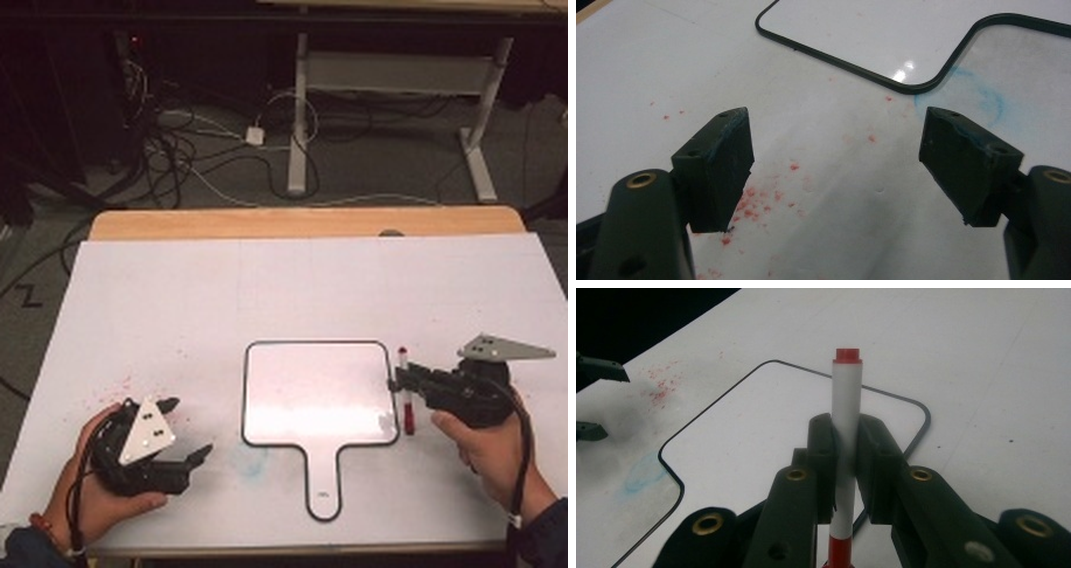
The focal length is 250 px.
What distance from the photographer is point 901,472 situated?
72 mm

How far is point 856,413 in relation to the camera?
0.092 metres

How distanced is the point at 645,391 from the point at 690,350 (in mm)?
94

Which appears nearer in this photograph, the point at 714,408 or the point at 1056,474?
the point at 1056,474

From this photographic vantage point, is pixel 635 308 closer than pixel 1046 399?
No

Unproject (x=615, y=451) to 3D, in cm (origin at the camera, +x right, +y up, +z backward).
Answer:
(-22.4, -2.5, -27.1)

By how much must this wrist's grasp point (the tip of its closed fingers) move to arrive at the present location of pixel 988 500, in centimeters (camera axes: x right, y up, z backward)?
(8.4, -3.4, -2.8)

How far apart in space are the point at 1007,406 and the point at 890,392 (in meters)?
0.084

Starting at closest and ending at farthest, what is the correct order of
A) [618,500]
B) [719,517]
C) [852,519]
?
[719,517]
[852,519]
[618,500]

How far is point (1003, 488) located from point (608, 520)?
0.953 ft

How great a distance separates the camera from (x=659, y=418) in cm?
29.1

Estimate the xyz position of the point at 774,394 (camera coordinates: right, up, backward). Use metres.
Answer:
(-0.049, 0.033, -0.255)

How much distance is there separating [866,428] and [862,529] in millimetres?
84

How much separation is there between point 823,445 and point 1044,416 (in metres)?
0.169

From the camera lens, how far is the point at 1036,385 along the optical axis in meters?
0.182

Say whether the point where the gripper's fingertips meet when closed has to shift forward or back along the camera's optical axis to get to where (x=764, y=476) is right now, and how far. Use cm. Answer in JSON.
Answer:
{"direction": "forward", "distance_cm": 7.8}

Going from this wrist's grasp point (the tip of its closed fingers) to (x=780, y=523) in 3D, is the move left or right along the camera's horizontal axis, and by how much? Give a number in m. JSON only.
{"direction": "left", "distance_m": 0.018}

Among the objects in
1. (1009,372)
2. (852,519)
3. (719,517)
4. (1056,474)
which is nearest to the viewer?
(719,517)

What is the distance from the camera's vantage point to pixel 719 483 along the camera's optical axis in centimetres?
19.7

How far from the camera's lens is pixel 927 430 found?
18.1 centimetres

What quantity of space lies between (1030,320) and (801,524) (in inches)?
11.32

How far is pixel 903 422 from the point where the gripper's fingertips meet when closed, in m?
0.093

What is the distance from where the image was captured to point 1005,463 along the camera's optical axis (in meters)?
0.152

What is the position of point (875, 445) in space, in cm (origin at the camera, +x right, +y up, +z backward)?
(1.6, -0.5, -7.8)

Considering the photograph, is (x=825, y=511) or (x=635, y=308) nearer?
(x=825, y=511)

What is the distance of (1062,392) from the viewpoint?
0.569ft

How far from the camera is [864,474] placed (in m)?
0.083
